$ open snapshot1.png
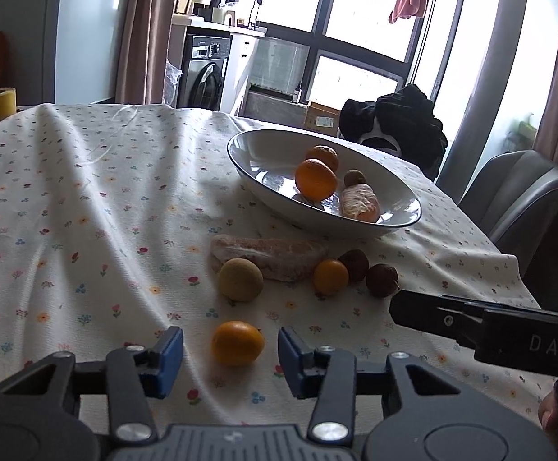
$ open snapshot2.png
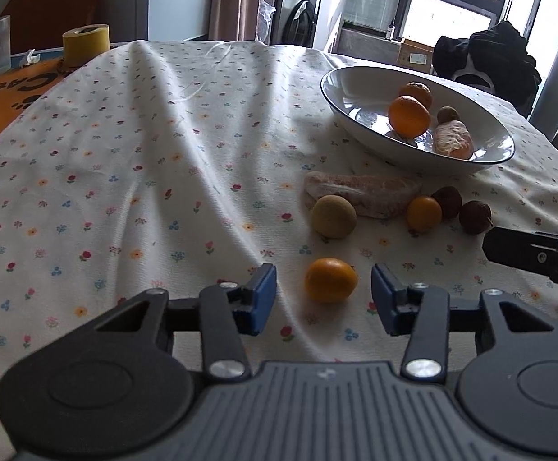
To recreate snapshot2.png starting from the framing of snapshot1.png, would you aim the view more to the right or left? left
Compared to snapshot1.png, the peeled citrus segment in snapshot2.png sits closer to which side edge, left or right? right
